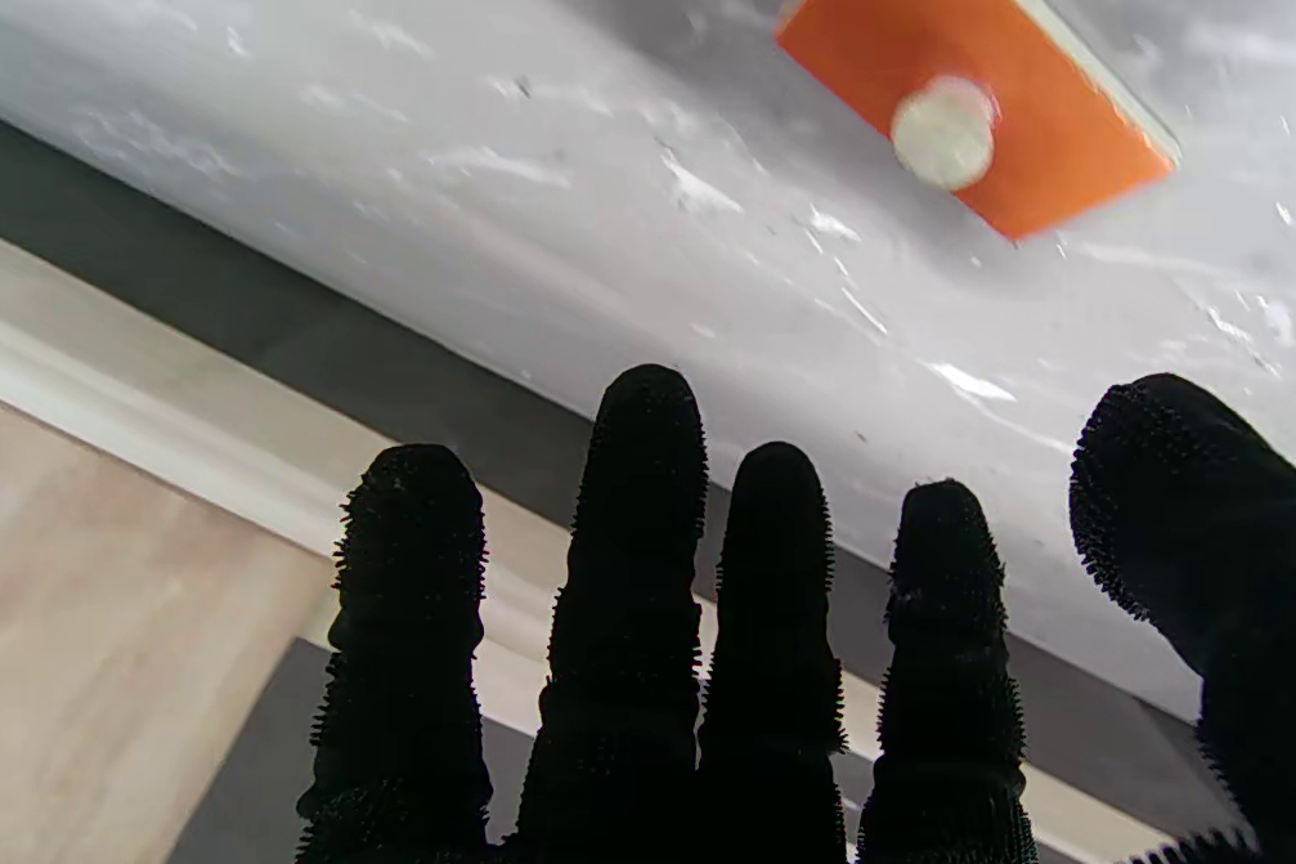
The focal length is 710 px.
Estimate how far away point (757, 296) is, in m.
0.184
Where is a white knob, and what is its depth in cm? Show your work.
Pixel: (944, 116)
Opposite edges: (892, 130), (992, 137)
Size in the image = sqrt((992 - 892)^2 + (137 - 130)^2) = 100 px
Physical size: about 1.4 cm
Depth = focal length * physical size / size in the image = 710 * 1.4 / 100 = 9.9 cm
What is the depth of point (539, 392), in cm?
36.5
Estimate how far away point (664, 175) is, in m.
0.151
